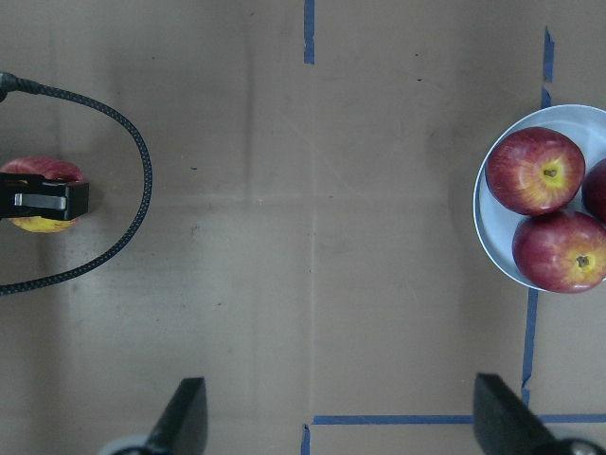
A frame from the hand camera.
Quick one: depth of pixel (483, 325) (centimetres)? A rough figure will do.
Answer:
approximately 46 cm
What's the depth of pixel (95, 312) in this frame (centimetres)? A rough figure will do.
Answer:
approximately 45 cm
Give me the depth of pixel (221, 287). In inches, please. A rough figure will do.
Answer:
approximately 18 in
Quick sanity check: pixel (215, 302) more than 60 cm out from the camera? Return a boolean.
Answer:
false
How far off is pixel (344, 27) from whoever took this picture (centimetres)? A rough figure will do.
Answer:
approximately 42 cm
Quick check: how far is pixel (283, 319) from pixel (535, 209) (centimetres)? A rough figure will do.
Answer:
approximately 26 cm
